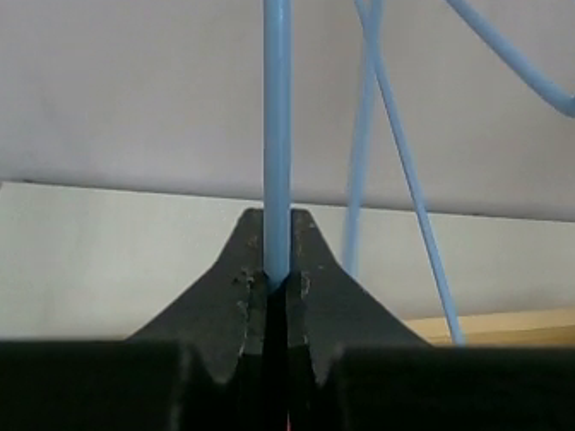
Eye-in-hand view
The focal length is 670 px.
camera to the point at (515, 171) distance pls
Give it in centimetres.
From the lens, the point at (515, 171) is about 61.5 centimetres away.
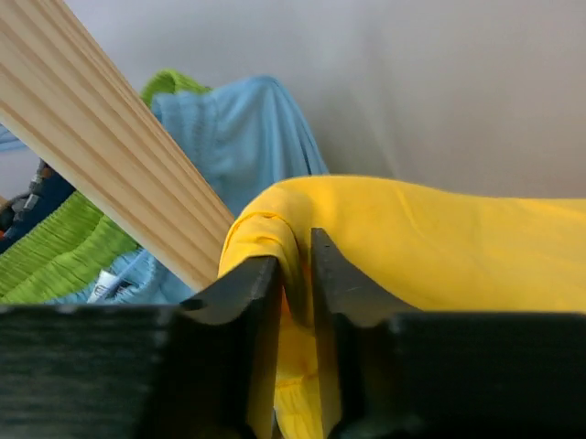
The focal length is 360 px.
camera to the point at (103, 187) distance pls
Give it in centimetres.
From the lens, the point at (103, 187) is about 14.2 centimetres away.
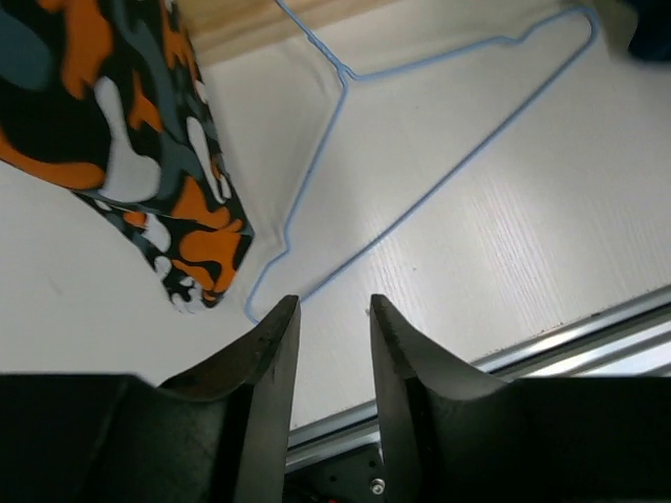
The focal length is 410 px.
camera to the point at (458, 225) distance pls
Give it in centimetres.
From the lens, the point at (458, 225) is about 37.3 centimetres away.
